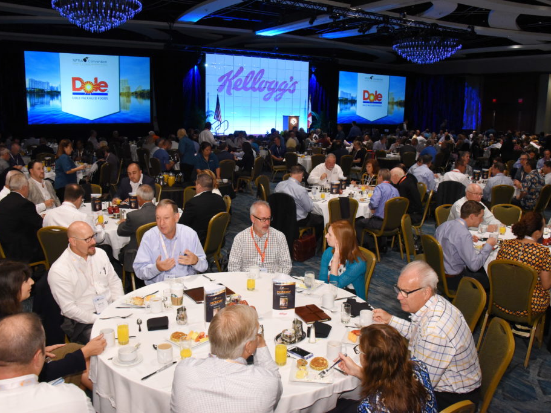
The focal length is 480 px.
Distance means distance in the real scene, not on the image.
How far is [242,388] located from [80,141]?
1175cm

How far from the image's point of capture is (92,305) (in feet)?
12.0

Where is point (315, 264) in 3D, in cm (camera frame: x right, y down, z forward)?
(56, 81, 665)

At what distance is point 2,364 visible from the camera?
207 centimetres

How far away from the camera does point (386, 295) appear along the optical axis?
566 centimetres

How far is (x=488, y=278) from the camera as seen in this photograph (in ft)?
14.8

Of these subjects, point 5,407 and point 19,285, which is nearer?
point 5,407

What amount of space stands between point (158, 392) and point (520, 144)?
16682 millimetres

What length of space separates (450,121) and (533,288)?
2347cm

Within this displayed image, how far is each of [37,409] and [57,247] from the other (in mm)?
3160

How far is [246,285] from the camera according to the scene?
3.73 metres

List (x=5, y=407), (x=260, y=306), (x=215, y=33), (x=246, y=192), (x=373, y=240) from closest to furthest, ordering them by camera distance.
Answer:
(x=5, y=407)
(x=260, y=306)
(x=373, y=240)
(x=246, y=192)
(x=215, y=33)

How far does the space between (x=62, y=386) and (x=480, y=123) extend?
85.1 ft

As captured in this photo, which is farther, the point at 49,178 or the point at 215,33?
the point at 215,33

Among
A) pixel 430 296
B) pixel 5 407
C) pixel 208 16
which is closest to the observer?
pixel 5 407

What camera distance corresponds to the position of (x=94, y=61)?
1693 centimetres

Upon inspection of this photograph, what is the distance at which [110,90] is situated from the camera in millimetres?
17394

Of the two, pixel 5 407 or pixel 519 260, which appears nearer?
pixel 5 407

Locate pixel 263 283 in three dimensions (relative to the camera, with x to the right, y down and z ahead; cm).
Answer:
(-10, 61, 381)

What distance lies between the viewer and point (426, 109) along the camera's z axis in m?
25.7

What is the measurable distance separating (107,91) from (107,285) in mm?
15094

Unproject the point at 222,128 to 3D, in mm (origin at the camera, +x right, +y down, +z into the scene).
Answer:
(-2080, -3088, 18979)

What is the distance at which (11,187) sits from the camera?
528 cm
